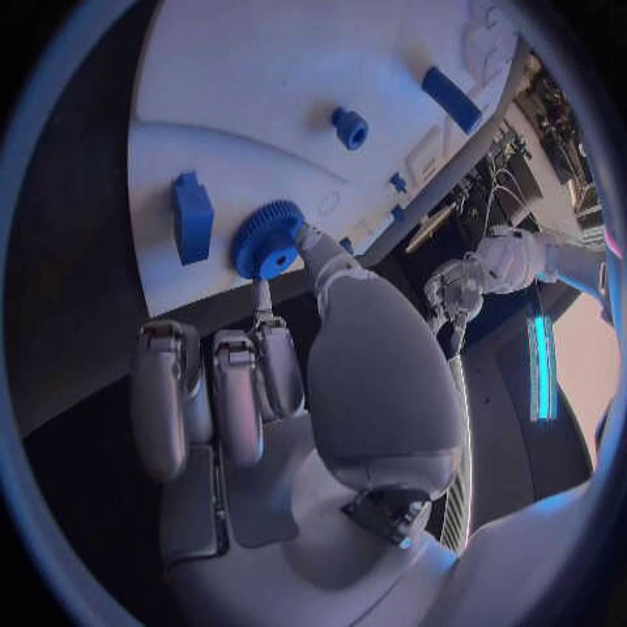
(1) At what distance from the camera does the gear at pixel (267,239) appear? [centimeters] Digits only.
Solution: 11
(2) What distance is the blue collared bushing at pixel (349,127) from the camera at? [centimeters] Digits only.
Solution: 6
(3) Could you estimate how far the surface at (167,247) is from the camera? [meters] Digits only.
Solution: 0.08
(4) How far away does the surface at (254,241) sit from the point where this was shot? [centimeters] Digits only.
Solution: 11
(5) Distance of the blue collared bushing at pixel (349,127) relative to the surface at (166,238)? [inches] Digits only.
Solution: 4
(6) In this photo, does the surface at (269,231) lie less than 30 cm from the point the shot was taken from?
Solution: yes
